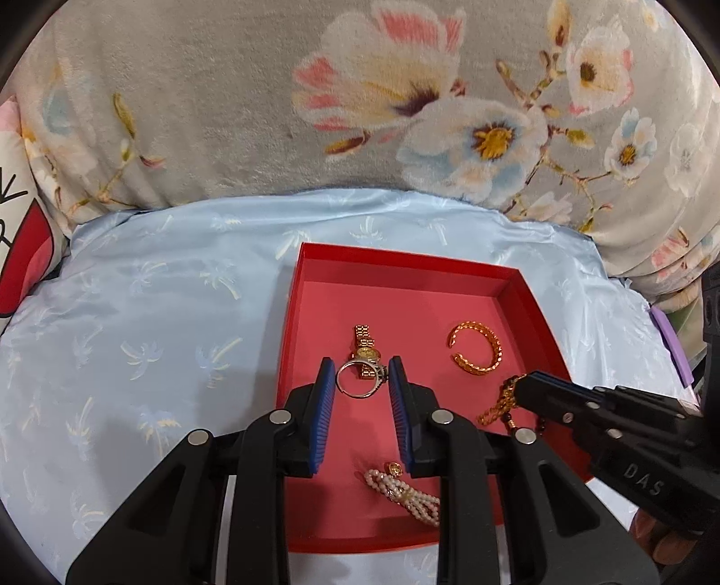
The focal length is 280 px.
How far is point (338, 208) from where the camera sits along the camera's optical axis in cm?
34.1

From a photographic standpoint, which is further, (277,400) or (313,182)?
(313,182)

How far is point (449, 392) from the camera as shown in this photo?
0.222 meters

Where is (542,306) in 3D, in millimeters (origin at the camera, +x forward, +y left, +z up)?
(308, -239, -20)

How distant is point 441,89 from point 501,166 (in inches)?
6.37

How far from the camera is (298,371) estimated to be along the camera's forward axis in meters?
0.213

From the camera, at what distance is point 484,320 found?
285 millimetres

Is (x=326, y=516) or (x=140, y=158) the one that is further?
(x=140, y=158)

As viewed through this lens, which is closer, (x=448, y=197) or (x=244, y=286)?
(x=244, y=286)

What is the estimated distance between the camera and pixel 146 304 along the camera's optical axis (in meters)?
0.216

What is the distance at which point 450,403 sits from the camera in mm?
213

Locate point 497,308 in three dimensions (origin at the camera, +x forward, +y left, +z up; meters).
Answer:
(0.302, -0.163, -0.020)

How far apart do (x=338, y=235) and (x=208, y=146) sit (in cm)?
20.2

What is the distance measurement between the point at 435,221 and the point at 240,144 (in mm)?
267

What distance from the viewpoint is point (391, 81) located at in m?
0.239

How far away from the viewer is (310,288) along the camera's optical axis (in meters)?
0.276

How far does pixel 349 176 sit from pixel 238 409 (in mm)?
307
